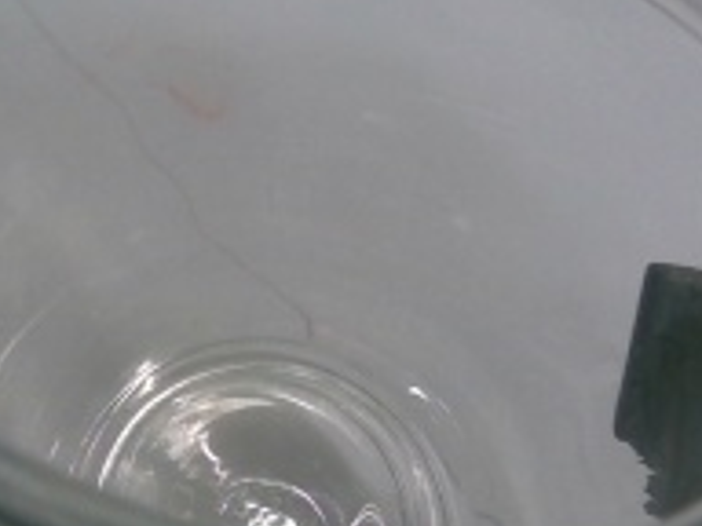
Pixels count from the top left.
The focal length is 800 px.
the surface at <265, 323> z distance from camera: 20.7 centimetres.
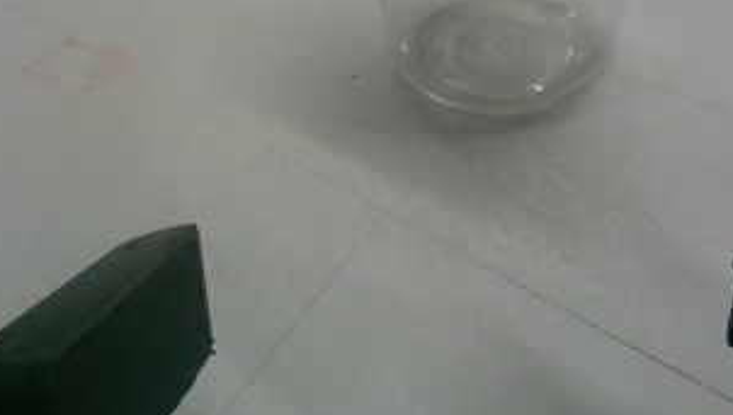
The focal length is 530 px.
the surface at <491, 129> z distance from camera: 18.2 centimetres.
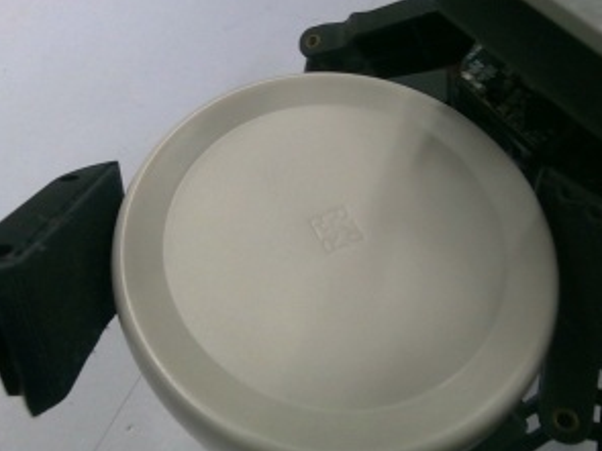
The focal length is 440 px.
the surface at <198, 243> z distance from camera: 7.9 centimetres.
